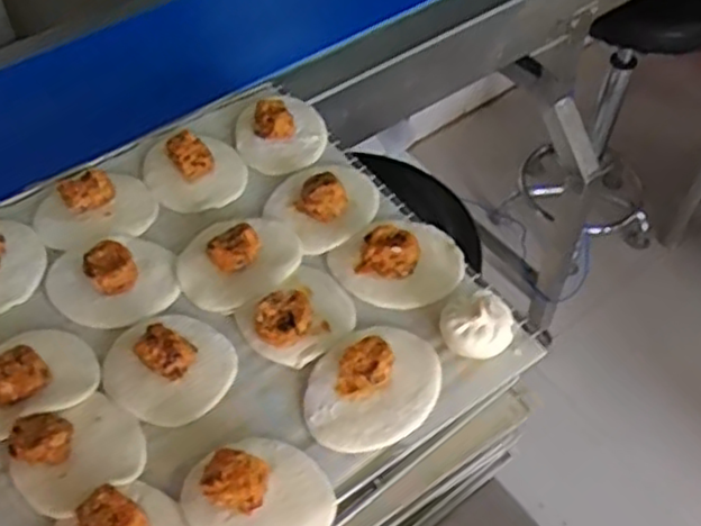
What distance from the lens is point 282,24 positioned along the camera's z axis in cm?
104.6

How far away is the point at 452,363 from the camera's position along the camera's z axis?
60.9 cm

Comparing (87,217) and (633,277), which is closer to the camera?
(87,217)

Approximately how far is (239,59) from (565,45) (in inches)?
17.69

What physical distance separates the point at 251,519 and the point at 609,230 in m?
1.350

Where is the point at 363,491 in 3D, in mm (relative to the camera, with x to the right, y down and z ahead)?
(9, 161, 557)

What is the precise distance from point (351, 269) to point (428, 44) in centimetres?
38.8

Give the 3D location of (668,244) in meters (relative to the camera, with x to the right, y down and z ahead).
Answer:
(0.710, -0.041, 1.779)

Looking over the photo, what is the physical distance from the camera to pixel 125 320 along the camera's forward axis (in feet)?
2.033

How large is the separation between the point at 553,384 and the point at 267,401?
1104mm

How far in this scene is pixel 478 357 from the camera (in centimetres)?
59.7

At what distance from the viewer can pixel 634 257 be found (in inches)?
69.97

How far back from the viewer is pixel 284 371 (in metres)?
0.599

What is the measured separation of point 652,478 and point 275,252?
45.94 inches

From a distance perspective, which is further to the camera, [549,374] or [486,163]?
[486,163]

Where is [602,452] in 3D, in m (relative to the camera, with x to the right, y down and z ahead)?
(0.486, 0.365, 1.534)

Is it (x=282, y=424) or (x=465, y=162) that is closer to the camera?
(x=282, y=424)

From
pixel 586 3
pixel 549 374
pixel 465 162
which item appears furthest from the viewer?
pixel 465 162

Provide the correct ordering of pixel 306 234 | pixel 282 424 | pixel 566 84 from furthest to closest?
pixel 566 84 → pixel 306 234 → pixel 282 424

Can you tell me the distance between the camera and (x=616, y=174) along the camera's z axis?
1.841m

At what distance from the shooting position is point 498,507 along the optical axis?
2.137 feet

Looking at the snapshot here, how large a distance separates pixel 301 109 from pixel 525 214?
3.593 ft

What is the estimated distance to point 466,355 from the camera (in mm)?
595
